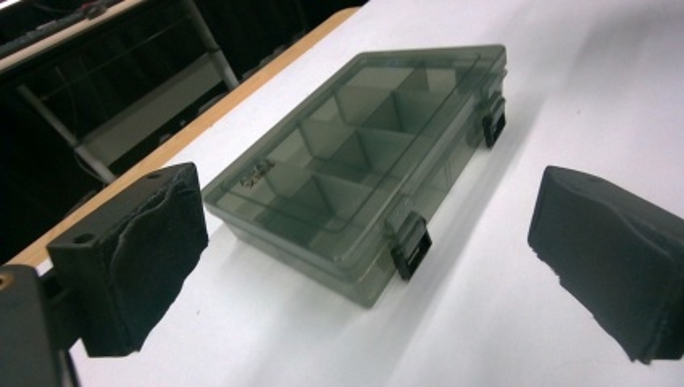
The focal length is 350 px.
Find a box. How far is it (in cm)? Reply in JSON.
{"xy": [363, 162], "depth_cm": 25.8}
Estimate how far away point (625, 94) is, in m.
0.249
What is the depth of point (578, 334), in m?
0.150
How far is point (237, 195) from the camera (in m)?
0.222
